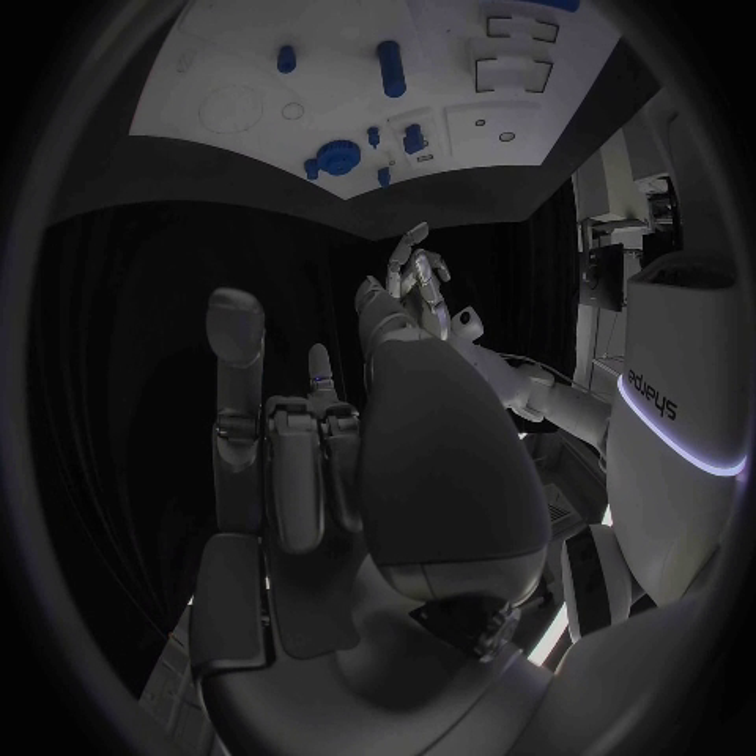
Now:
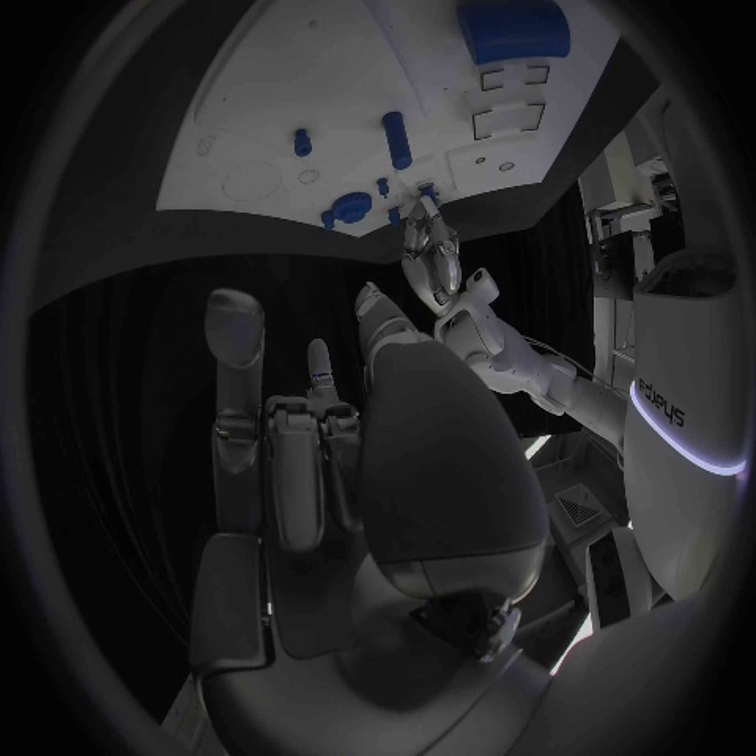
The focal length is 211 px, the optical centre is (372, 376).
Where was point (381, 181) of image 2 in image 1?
[372, 131]
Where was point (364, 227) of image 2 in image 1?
[351, 187]
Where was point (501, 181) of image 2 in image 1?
[499, 156]
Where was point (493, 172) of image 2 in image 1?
[492, 141]
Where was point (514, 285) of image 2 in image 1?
[500, 282]
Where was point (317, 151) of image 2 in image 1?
[304, 79]
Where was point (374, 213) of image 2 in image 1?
[362, 170]
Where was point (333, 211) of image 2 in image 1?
[317, 160]
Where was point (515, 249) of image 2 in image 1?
[505, 246]
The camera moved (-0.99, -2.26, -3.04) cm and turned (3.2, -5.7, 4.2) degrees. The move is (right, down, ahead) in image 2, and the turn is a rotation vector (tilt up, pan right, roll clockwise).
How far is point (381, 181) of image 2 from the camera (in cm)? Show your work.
Same point in image 1: (372, 131)
Lens distortion: too large to triangulate
Depth ~ 23.5 cm
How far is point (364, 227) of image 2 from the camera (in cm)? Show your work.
Same point in image 1: (351, 187)
Lens distortion: too large to triangulate
Depth ~ 39.9 cm
